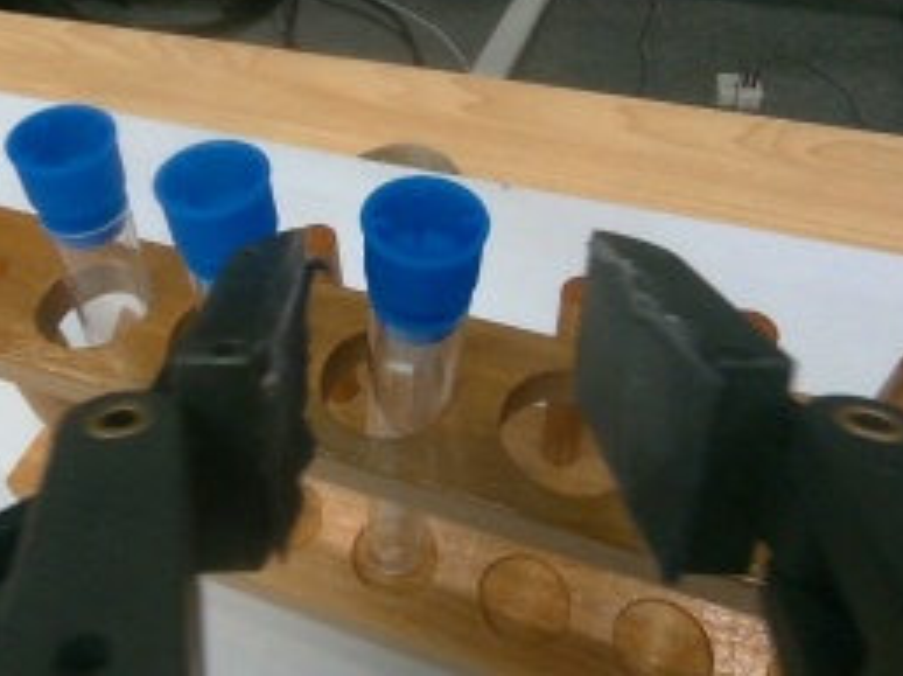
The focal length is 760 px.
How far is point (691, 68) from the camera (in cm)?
141.7
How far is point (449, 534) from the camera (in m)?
0.180
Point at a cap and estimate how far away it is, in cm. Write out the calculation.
Position in the image: (425, 218)
Edge pixels: (365, 259), (481, 259)
Span in the image = 481 - 365 = 116 px
Real span: about 1.3 cm
Depth = focal length * real span / span in the image = 760 * 1.3 / 116 = 8.5 cm
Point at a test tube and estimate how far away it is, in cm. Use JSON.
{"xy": [64, 138], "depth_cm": 11.8}
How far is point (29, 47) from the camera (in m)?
0.430
